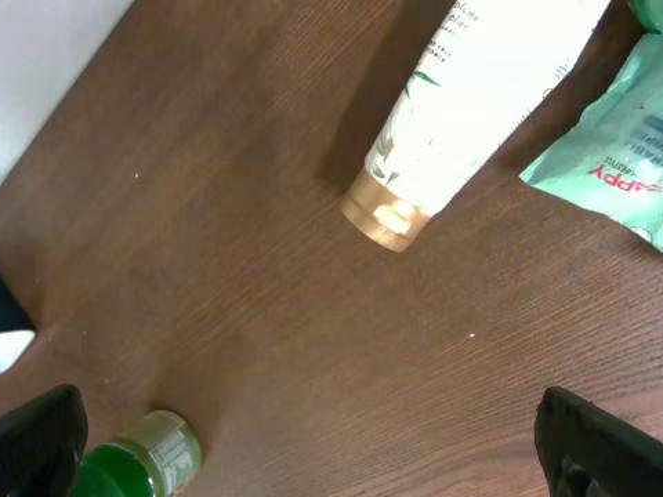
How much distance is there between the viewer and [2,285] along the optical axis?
427 mm

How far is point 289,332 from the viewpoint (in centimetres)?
32.4

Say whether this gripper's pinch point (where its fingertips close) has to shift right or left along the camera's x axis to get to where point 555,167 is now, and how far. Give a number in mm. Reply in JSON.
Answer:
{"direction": "right", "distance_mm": 117}

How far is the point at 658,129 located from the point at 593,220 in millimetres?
61

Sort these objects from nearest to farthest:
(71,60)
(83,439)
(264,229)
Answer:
(83,439)
(264,229)
(71,60)

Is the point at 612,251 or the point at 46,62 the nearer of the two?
the point at 612,251

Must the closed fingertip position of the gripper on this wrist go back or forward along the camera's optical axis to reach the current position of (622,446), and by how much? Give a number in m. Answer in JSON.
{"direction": "back", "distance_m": 0.023}

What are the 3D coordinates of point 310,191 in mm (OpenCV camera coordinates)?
(-15, -39, 305)

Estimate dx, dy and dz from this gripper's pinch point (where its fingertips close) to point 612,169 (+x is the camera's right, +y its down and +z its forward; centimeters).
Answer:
(13.4, -7.1, 11.6)

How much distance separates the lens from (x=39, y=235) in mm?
405

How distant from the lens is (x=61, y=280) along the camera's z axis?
402 millimetres

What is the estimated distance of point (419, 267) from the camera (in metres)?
0.286

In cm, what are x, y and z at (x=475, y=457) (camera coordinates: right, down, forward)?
(9.1, 13.3, 28.9)

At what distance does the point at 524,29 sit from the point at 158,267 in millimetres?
298

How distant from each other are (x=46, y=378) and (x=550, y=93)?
19.33 inches

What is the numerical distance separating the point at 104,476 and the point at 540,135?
35.0 centimetres

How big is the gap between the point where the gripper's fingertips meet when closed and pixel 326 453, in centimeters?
25.9

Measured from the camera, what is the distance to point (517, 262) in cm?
26.6

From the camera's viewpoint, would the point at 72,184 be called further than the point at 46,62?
Yes

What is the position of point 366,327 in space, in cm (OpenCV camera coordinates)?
(2.3, 5.3, 30.3)

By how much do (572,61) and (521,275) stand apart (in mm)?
115

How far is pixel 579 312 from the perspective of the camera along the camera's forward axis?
0.846ft

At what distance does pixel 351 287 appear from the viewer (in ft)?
0.995

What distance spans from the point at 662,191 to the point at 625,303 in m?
0.072

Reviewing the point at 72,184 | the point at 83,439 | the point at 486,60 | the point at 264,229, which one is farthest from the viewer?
the point at 72,184

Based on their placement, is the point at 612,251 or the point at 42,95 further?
the point at 42,95

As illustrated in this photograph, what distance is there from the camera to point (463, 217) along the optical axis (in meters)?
0.272
